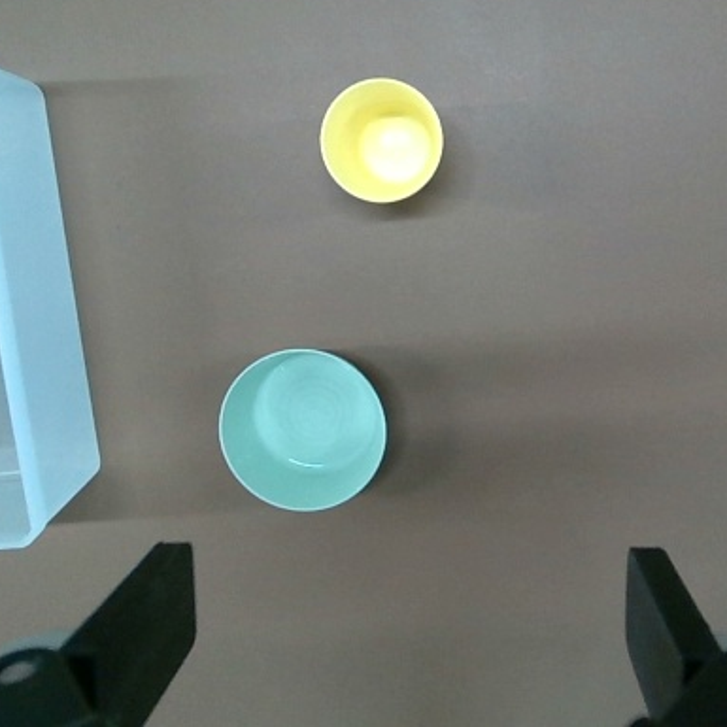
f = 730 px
<question>teleop check: sideways distance from claw to the green bowl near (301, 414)? [centimeters]</question>
<answer>left 11.4cm</answer>
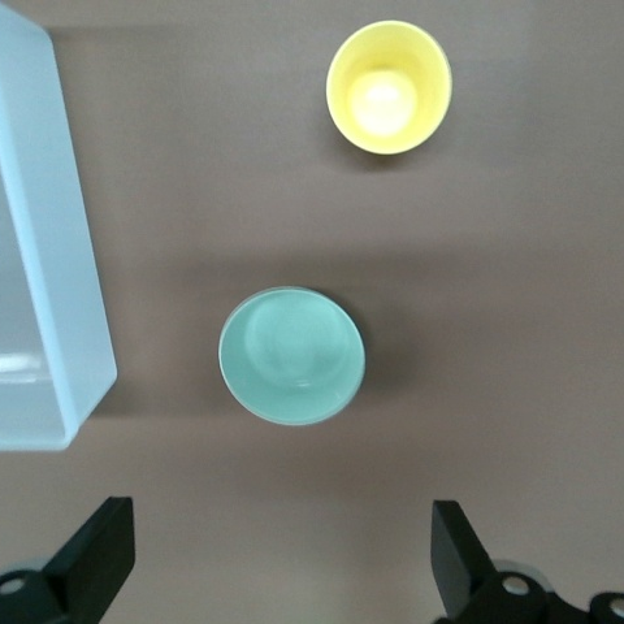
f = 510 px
<question>teleop check: sideways distance from claw to the cup near (389, 74)? [centimeters]</question>
<answer>right 6.5cm</answer>
